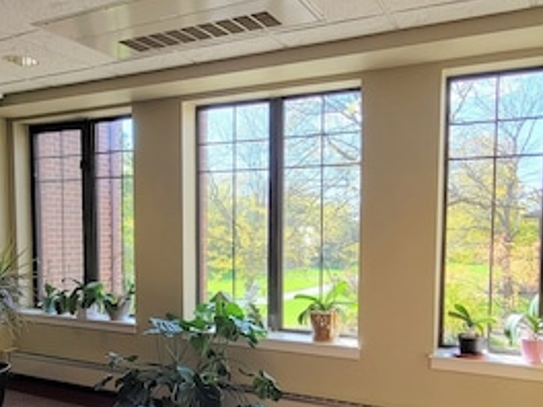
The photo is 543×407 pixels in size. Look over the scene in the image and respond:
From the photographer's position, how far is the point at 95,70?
3.61m

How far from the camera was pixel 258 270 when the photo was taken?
3729 mm

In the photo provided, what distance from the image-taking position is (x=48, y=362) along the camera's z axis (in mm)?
4374

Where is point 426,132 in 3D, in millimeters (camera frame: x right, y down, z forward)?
(871, -370, 3127)

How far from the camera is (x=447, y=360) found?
294 cm

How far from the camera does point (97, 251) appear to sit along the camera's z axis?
14.5 feet

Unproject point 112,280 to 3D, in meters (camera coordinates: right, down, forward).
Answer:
(-1.33, 0.67, 4.33)

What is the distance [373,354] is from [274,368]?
2.22 ft

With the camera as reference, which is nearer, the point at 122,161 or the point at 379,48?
the point at 379,48

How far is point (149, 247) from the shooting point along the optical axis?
12.9ft

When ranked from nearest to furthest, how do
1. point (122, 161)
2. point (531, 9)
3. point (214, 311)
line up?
point (531, 9) < point (214, 311) < point (122, 161)

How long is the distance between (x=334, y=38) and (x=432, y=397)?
6.85ft

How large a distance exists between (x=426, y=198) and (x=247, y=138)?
135cm

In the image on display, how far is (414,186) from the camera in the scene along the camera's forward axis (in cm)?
312

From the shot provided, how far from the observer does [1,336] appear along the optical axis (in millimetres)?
4449

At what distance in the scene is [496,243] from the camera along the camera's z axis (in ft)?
10.1

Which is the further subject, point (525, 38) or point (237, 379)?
point (237, 379)

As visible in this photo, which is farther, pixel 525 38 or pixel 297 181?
pixel 297 181

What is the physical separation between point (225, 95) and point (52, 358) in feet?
8.65

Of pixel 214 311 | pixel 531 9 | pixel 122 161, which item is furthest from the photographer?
pixel 122 161

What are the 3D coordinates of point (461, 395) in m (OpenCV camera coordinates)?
(1.06, 1.10, 2.90)

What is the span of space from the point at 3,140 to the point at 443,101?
3.56m

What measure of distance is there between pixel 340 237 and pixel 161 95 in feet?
5.31
